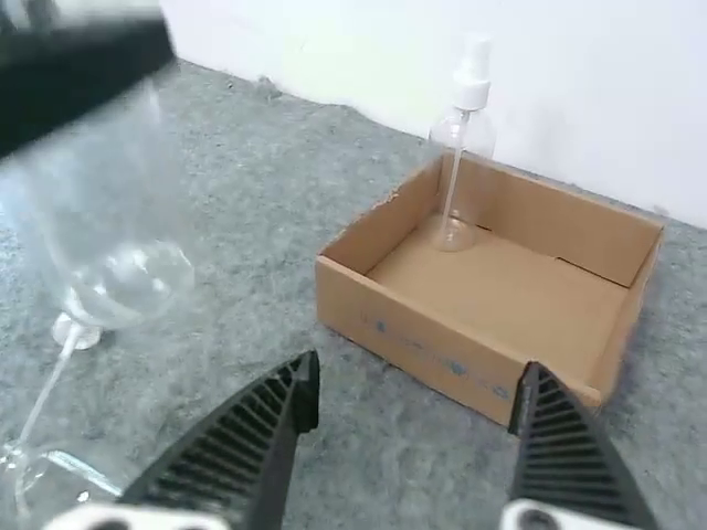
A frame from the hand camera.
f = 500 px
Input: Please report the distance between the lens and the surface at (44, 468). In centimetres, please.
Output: around 27.2 cm
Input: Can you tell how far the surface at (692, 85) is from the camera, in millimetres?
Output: around 450 mm
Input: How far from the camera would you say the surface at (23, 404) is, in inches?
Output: around 12.0 in
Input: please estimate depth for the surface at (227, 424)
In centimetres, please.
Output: around 9.8 cm
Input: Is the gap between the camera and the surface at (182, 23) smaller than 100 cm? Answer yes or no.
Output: yes
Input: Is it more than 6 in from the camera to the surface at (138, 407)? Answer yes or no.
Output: yes
